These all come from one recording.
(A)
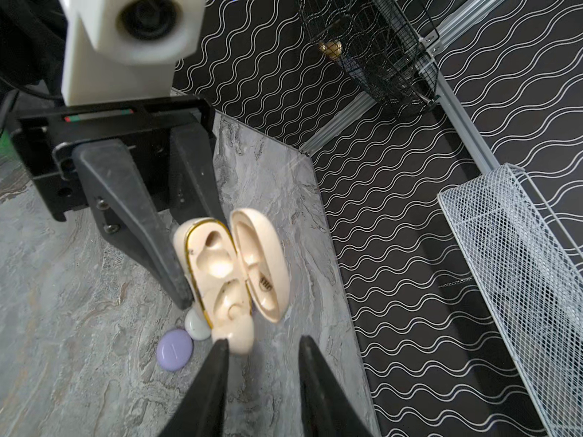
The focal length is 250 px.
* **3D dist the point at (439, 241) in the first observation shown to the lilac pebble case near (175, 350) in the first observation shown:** 58.5 centimeters
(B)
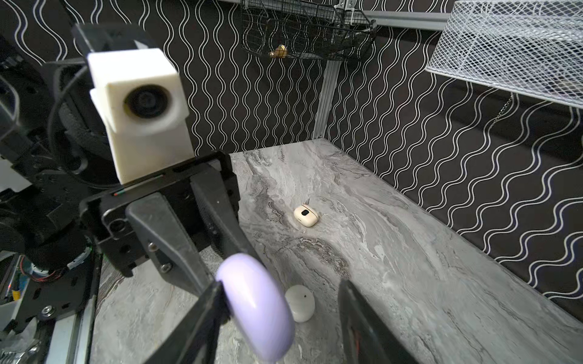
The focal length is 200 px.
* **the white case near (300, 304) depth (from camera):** 31.1 centimeters
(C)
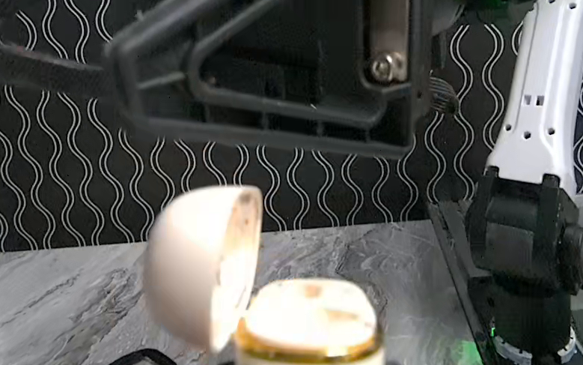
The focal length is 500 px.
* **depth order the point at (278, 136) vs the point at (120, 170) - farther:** The point at (120, 170)
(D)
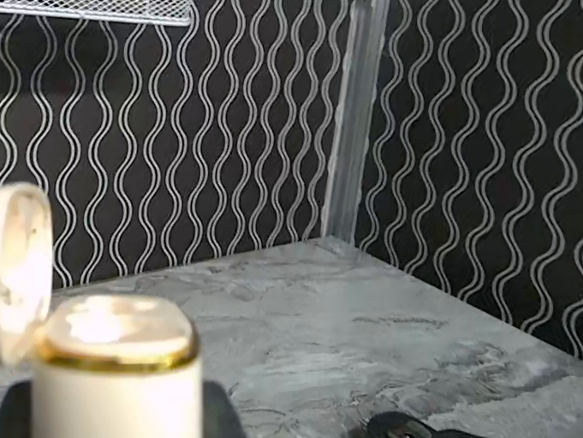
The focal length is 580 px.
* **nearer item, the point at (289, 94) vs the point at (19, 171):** The point at (19, 171)
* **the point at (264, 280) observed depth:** 80.7 centimeters
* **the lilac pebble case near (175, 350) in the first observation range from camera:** 32.5 centimeters
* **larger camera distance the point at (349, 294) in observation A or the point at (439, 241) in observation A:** The point at (349, 294) in observation A
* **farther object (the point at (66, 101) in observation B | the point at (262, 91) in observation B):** The point at (262, 91) in observation B
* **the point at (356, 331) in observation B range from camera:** 7.6 centimeters
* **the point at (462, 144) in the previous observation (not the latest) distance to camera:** 71.5 centimeters
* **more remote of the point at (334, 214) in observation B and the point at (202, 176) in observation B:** The point at (334, 214) in observation B
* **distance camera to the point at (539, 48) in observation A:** 53.6 centimeters
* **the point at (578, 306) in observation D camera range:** 84.9 centimeters
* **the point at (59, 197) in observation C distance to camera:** 82.8 centimeters
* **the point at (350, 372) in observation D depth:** 65.7 centimeters
